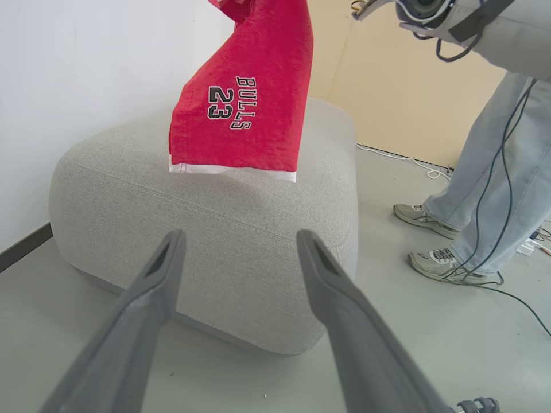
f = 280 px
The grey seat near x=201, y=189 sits 425 mm from the camera.
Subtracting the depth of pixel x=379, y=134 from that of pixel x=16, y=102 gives -1407 mm.
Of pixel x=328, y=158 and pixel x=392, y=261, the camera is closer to pixel x=328, y=158.
